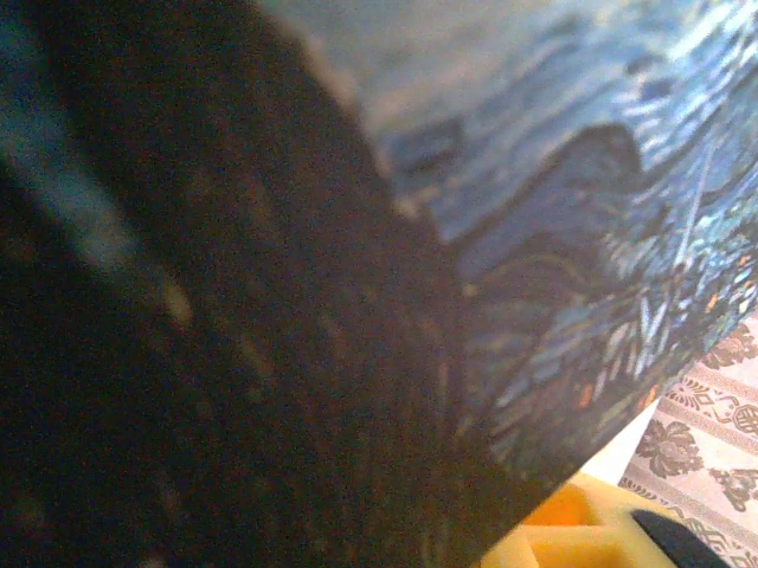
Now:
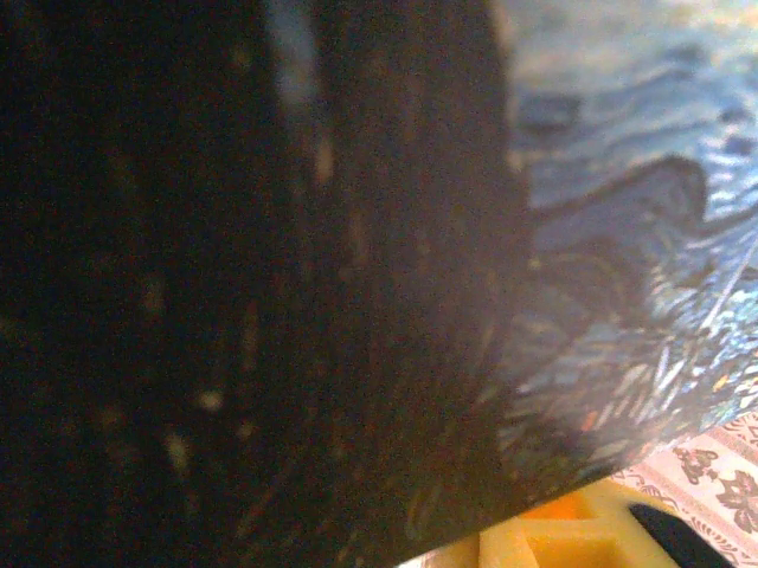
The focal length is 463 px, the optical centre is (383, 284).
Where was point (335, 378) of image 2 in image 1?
moved
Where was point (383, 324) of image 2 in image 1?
moved
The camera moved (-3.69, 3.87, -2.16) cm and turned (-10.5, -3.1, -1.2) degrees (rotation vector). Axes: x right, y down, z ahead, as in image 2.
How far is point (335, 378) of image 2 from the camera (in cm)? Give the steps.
In image 1: it moved, so can't triangulate
Depth by eye ≈ 4.0 cm
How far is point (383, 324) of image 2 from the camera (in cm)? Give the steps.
In image 1: it moved, so can't triangulate
Depth by eye ≈ 4.0 cm
